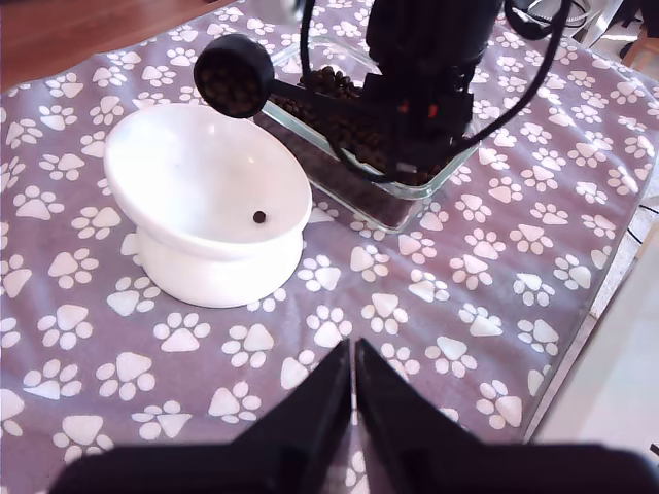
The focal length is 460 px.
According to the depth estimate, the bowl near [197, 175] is 33 cm from the camera.
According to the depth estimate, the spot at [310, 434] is 8 cm from the camera.
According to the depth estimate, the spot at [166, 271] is 31 cm from the camera.
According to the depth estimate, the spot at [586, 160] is 47 cm from the camera.
